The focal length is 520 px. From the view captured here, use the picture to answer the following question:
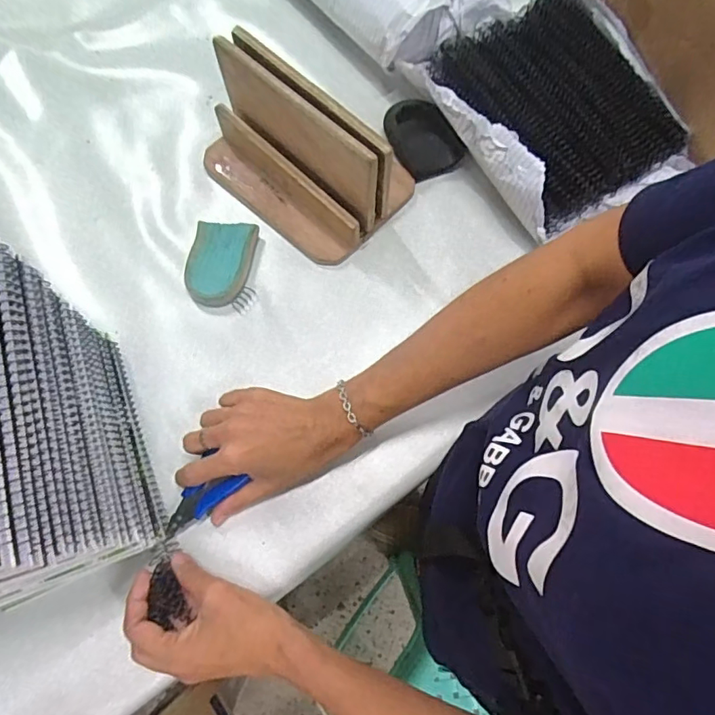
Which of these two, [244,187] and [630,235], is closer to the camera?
[630,235]

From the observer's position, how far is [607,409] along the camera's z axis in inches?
10.18

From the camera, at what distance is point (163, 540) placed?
17.41 inches

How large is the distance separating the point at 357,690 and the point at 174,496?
0.219 m

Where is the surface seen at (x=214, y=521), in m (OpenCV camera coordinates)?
(-0.123, 0.141, 0.450)

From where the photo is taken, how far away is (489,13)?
1.830ft

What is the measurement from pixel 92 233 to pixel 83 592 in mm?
339

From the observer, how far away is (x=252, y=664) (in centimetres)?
37.6

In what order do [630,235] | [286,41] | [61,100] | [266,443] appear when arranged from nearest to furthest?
[630,235], [266,443], [61,100], [286,41]

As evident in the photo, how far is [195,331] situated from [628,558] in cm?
41.6

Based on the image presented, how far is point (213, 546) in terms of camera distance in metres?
0.454

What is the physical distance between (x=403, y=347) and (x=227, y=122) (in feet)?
1.024

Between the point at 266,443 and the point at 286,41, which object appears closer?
the point at 266,443

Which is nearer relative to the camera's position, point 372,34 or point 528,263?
point 528,263

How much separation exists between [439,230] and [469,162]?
85 millimetres

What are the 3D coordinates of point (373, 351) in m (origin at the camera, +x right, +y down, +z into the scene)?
(0.015, -0.006, 0.504)

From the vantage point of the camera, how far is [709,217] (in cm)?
25.4

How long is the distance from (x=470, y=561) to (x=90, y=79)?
63.5 centimetres

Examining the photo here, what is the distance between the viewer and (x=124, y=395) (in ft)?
1.546

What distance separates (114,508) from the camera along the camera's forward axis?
1.223 ft

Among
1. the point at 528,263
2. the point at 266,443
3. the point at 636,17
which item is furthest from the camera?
the point at 636,17

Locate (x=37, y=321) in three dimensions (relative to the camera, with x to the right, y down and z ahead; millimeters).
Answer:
(-207, -23, 338)

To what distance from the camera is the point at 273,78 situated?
17.84 inches
